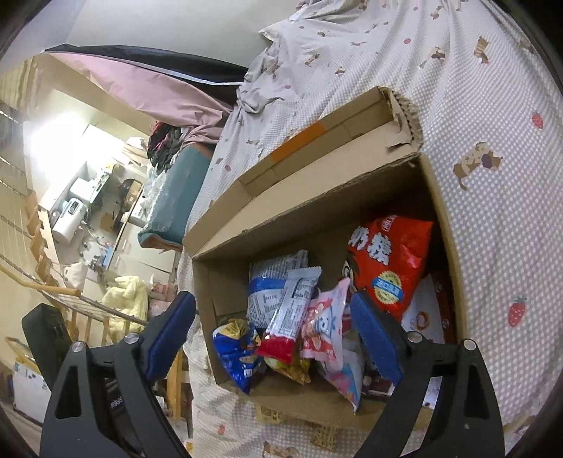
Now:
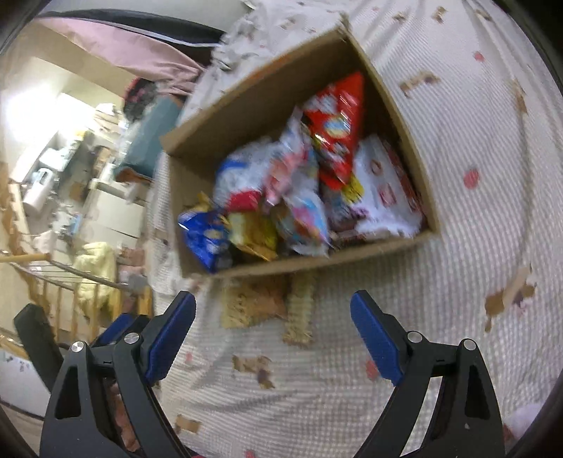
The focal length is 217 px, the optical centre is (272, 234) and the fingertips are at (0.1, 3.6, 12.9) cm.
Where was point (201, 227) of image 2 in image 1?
[234, 352]
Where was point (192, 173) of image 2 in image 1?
[219, 273]
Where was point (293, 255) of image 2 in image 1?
[326, 385]
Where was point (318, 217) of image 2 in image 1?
[352, 382]
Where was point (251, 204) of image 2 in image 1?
[285, 354]
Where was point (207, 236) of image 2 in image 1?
[240, 361]
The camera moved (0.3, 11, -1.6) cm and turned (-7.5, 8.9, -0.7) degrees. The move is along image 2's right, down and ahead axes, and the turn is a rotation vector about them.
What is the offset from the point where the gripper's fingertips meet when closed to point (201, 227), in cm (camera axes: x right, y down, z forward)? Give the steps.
Match in image 1: (234, 352)
Lens distortion: too large to triangulate
Depth by eye ≈ 23.7 cm
Right of the camera ≈ -8.0 cm
Down from the camera ≈ -0.7 cm
Offset = (right, down, depth) - fingertips = (-8.0, -0.7, 23.7) - (0.1, 3.6, 12.9) = (-8.1, -4.3, 10.8) cm
Between the fingers? no
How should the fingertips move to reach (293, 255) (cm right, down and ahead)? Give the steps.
Match in image 1: (326, 385)
Lens distortion: too large to triangulate
Depth by eye ≈ 22.1 cm
Right of the camera = (x - centre x) × depth / focal length = (293 - 272) × 22.1 / 217 = 2.1 cm
Down from the camera = (y - centre y) × depth / focal length = (255 - 234) × 22.1 / 217 = 2.1 cm
Offset = (right, down, depth) - fingertips = (2.1, 2.1, 22.1) - (0.1, 3.6, 12.9) = (2.0, -1.5, 9.2) cm
Between the fingers? no
